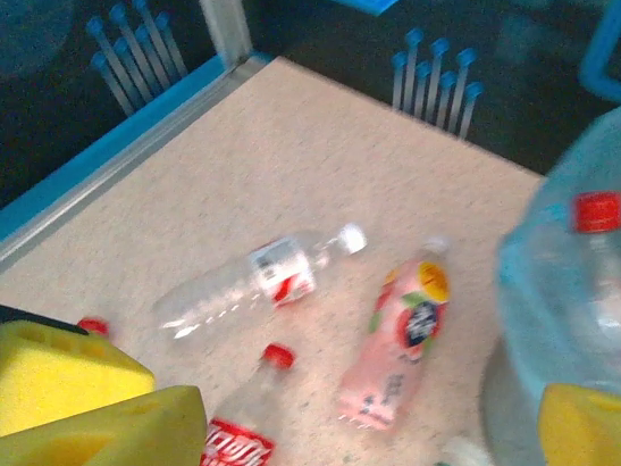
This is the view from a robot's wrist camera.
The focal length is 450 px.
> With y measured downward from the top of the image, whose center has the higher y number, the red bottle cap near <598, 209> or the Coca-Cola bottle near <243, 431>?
the Coca-Cola bottle
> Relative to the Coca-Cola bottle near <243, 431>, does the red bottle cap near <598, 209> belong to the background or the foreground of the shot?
the foreground
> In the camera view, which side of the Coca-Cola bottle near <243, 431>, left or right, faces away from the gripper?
left
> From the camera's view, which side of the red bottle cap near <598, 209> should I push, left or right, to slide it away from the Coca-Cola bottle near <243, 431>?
left
